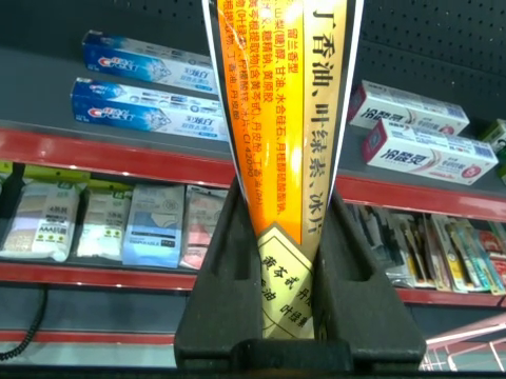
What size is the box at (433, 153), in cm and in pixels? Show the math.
True size: about 19.6 cm
Opposite edges: (366, 139), (492, 167)
Apparent size = sqrt((492 - 366)^2 + (167 - 139)^2) = 129 px
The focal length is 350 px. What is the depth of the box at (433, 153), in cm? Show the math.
Depth = focal length * true size / apparent size = 350 * 19.6 / 129 = 53.2 cm
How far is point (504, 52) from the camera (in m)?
0.70
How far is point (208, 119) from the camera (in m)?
0.44
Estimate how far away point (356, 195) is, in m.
0.51
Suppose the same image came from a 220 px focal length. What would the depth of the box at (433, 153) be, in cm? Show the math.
Depth = focal length * true size / apparent size = 220 * 19.6 / 129 = 33.4 cm
